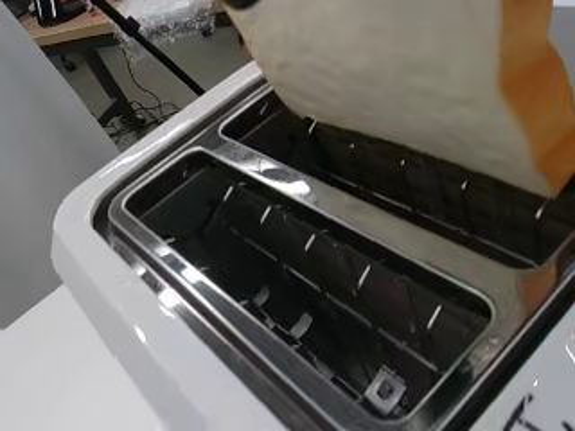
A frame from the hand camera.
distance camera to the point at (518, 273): 128mm
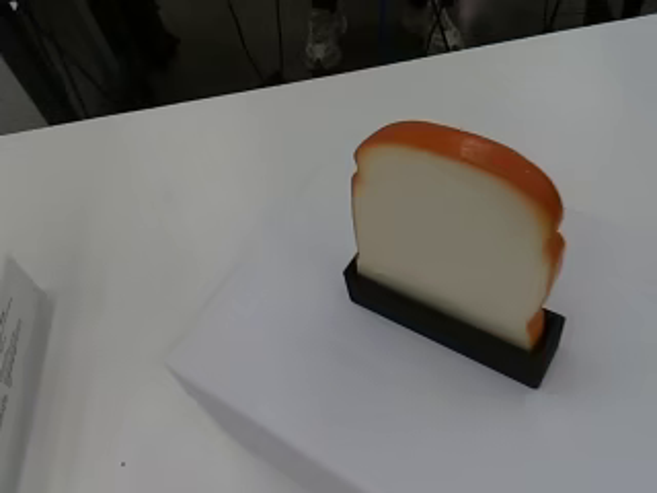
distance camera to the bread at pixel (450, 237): 300mm
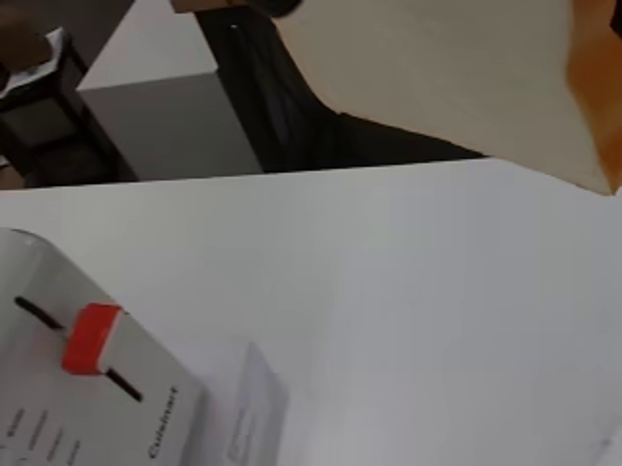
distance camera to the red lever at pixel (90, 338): 283mm
